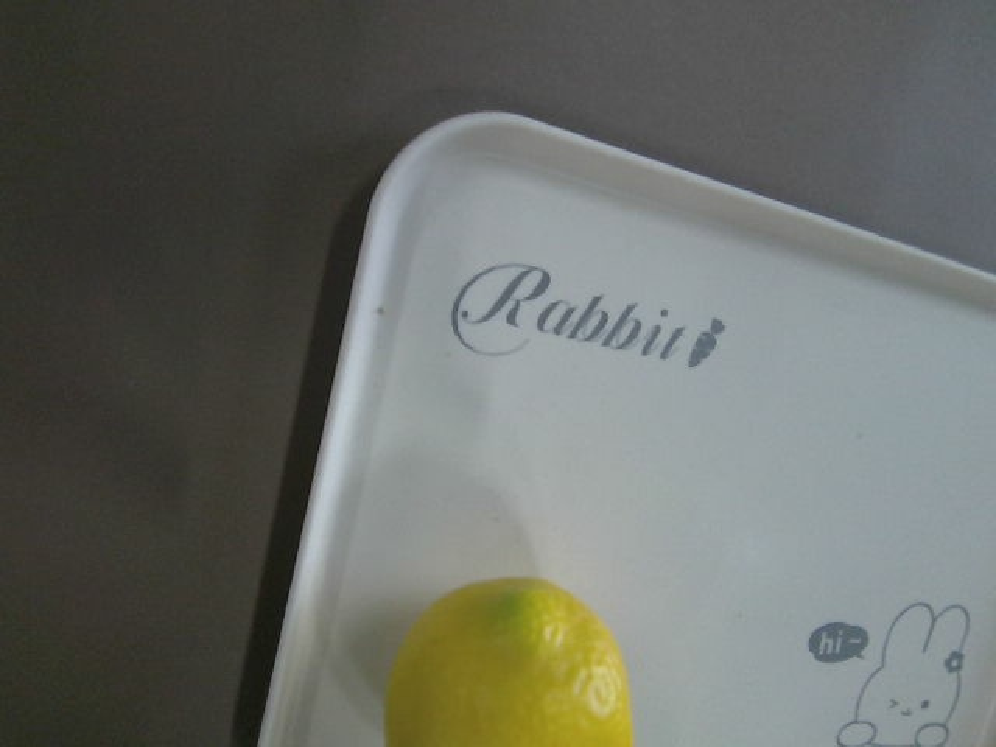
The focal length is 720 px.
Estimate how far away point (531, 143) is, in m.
0.20
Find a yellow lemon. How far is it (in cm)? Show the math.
Pixel: (506, 665)
Edge pixels: (394, 662), (623, 662)
Size in pixels = 623 - 394 = 229 px
Physical size ≈ 5.9 cm
Distance from the camera = focal length × physical size / size in pixels = 720 × 5.9 / 229 = 18.6 cm
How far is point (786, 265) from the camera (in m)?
0.23
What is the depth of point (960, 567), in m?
0.28
